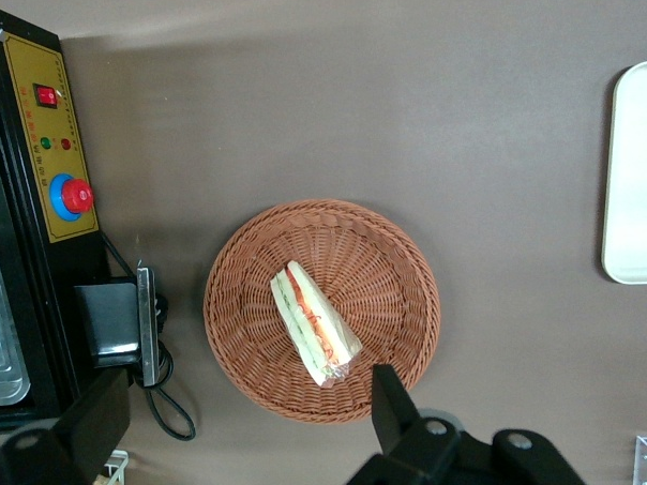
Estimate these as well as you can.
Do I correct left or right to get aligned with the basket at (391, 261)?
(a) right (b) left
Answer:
a
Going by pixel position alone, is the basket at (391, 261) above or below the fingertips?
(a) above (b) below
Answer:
a
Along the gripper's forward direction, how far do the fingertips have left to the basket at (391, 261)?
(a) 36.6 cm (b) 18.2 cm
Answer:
a
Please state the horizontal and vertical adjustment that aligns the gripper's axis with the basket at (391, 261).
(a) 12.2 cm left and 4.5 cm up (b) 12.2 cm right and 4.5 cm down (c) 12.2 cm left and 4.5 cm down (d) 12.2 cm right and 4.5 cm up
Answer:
b
